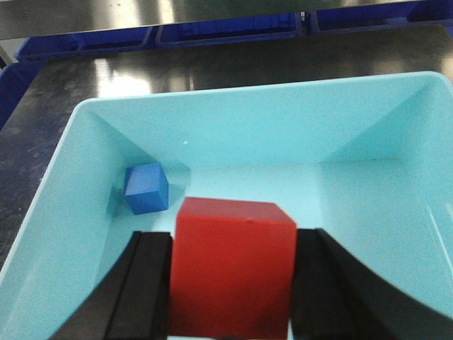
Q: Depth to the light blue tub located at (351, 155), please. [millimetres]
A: 352 mm.
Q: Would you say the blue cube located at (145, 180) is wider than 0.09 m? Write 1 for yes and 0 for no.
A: 0
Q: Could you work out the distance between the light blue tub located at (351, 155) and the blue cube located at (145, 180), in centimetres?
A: 20.5 cm.
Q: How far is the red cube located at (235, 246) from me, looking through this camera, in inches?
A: 3.8 in.
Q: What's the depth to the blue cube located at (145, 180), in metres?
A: 0.329 m.
